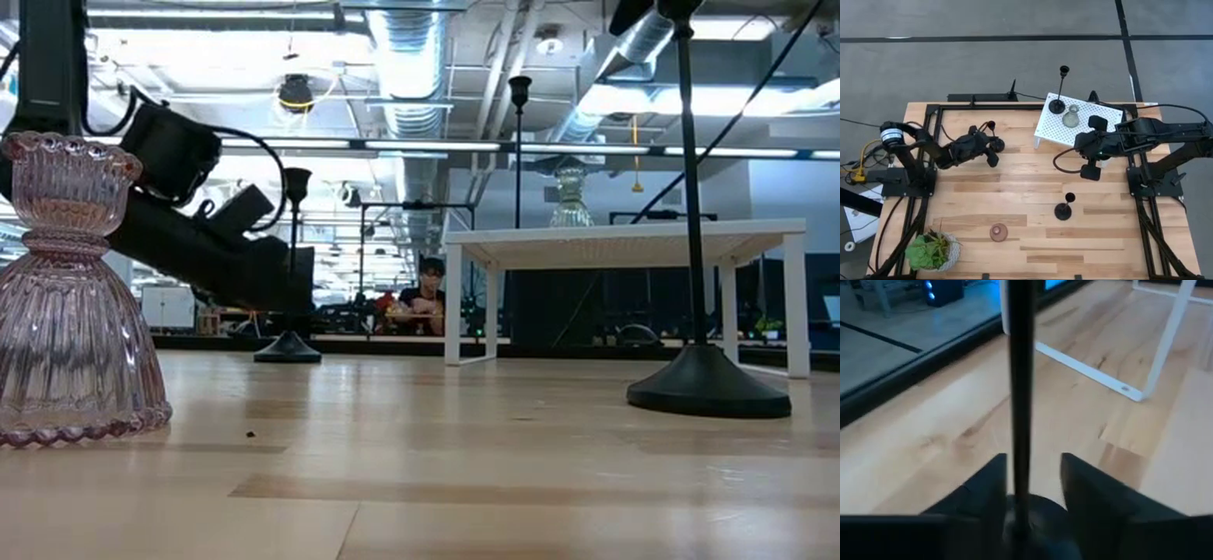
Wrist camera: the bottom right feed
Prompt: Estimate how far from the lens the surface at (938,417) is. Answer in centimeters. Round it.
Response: About 23 centimeters

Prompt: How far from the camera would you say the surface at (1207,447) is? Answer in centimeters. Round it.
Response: About 19 centimeters

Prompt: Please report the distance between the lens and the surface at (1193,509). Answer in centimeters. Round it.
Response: About 15 centimeters

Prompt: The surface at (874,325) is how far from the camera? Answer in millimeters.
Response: About 2698 millimeters

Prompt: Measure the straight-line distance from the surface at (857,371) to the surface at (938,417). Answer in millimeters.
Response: About 2334 millimeters

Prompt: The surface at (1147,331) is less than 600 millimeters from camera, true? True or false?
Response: True

